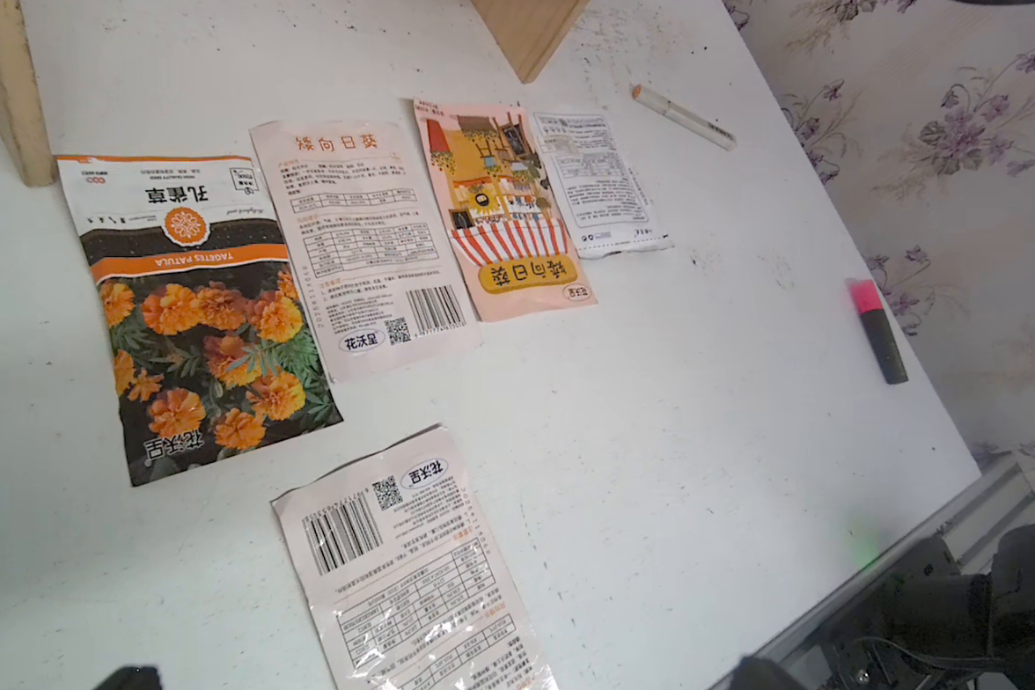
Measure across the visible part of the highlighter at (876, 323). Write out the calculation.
Physical size ≈ 11.0 cm
Opposite edges: (859, 280), (899, 383)
Size in the image = √((899 − 859)² + (383 − 280)²) = 110 px
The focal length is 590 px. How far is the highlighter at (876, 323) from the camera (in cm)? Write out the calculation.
Depth = focal length × physical size / size in the image = 590 × 11.0 / 110 = 59.0 cm
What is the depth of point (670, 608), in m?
0.396
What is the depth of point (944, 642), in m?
0.427
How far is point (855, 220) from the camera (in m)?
0.752
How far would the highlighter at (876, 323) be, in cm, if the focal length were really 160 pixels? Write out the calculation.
Depth = focal length × physical size / size in the image = 160 × 11.0 / 110 = 16.0 cm
